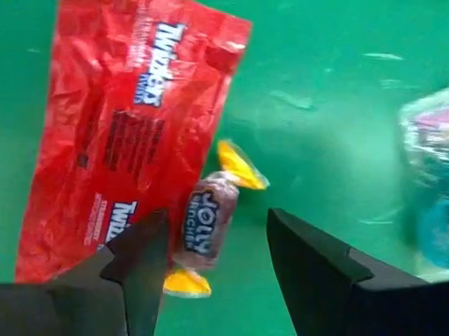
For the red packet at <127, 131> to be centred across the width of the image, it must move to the right.
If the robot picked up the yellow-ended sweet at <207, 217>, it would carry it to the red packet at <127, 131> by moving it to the left in the frame.
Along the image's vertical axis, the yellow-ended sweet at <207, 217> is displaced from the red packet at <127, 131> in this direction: down.
